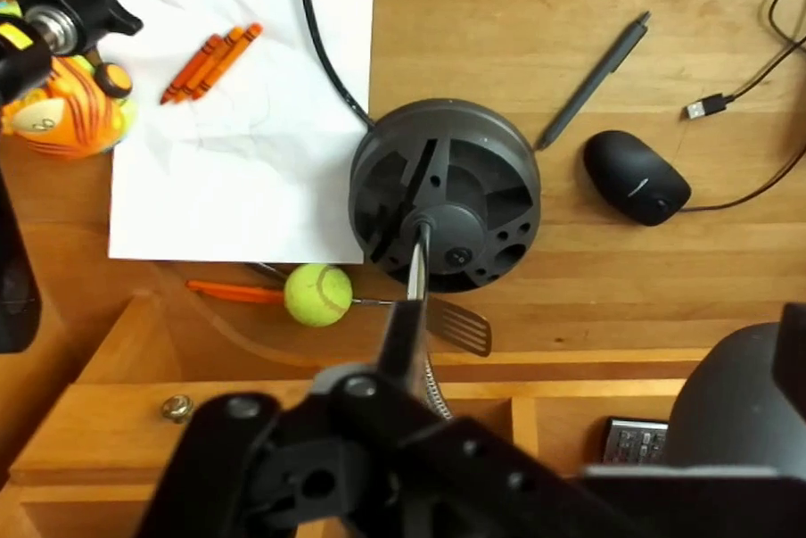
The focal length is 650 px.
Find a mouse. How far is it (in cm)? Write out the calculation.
Location: (637, 177)
Endpoints: (587, 140), (674, 214)
Size in the image = √((674 − 587)² + (214 − 140)²) = 114 px
Physical size ≈ 10.3 cm
Distance = focal length × physical size / size in the image = 650 × 10.3 / 114 = 58.7 cm
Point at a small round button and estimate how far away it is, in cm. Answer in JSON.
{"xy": [457, 255], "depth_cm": 53.2}
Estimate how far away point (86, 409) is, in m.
0.49
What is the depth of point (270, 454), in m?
0.10
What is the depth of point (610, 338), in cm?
70.5
